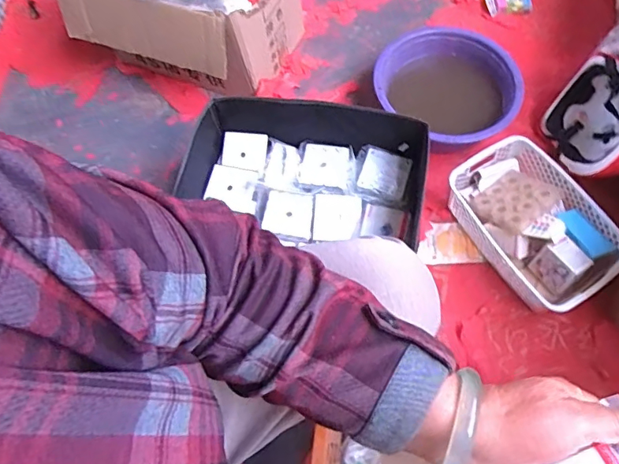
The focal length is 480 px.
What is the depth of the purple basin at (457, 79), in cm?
102.2
